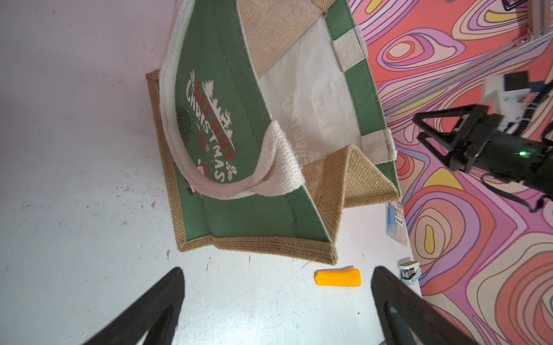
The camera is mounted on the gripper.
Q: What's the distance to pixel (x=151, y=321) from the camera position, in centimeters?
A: 7 cm.
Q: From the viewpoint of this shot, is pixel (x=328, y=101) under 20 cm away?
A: Nope.
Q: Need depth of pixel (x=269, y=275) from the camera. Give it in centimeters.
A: 33 cm.
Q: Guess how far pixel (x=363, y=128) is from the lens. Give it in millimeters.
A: 237 mm.
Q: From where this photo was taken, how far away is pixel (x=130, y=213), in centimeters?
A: 24 cm.
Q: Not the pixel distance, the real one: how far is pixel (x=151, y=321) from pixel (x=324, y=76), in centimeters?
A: 28 cm.
